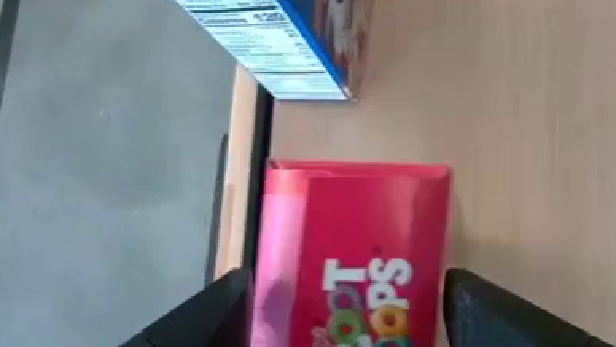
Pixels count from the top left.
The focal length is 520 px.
I need the actual distance from point <553, 77> to the red cereal box near <352, 320>, not the on-screen one. Roughly is fine.
It comes to 16 centimeters.
Say how far point <102, 112> is from point <201, 40>. Roughly is fine.
About 36 centimeters.
How far away from the viewer does point <102, 112> sit? Roughly is fine.
Roughly 150 centimeters.
Say whether the red cereal box near <352, 320> sits closer to the lens than point <553, 77> does. Return a boolean.
true
Guess how far point <35, 214> is from the lens. Roughly is fine.
Roughly 149 centimeters.
How far does point <201, 40> lie from the point of view of this shot? Roughly is fine.
Point <201, 40> sits about 145 centimeters away.
Which object, point <69, 190> or point <7, 51>, has more distance to the camera?
The more distant is point <7, 51>.
